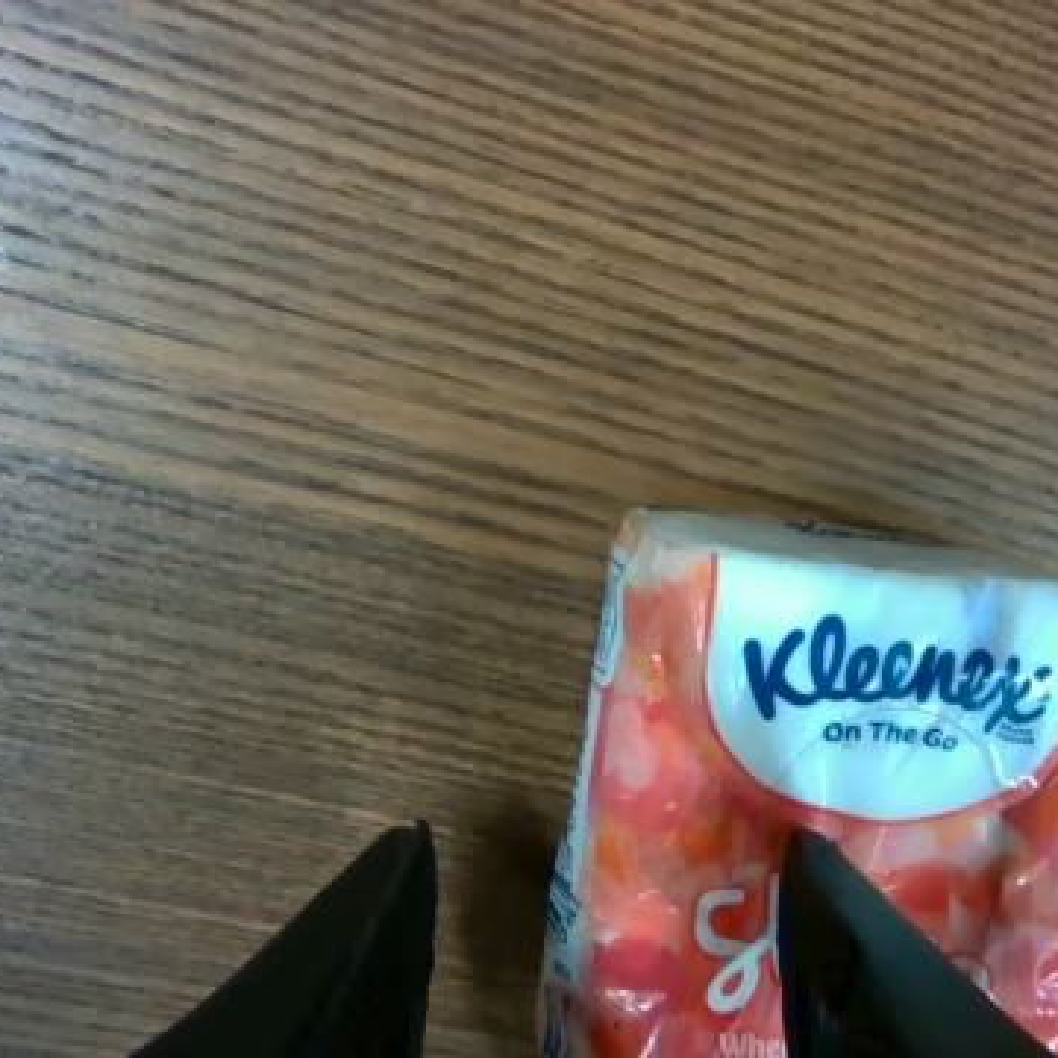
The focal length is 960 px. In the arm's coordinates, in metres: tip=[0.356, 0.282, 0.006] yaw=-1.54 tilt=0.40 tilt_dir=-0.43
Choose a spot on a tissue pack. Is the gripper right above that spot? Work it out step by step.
Tissue pack: pixel (894, 733)
Spot straight below the gripper: (603, 876)
Offset right in the picture ≈ 0.026 m
Offset up in the picture ≈ 0.016 m
Picture right, in the arm's axes = (cos(yaw), sin(yaw)) = (cos(-1.54), sin(-1.54)) = (0.031, -1.000)
Picture up, in the arm's axes = (-sin(yaw), cos(yaw)) = (1.000, 0.031)
Move = offset right * picture right + offset up * picture up = 0.026 * (0.031, -1.000) + 0.016 * (1.000, 0.031) = (0.017, -0.026) m
Target = tip + move = (0.356, 0.282) + (0.017, -0.026) = (0.373, 0.256) m
Length of the move = sqrt(0.017^2 + (-0.026)^2) = 0.031 m
Lined up (within 0.02 m)? 0.031 >= 0.02, so no
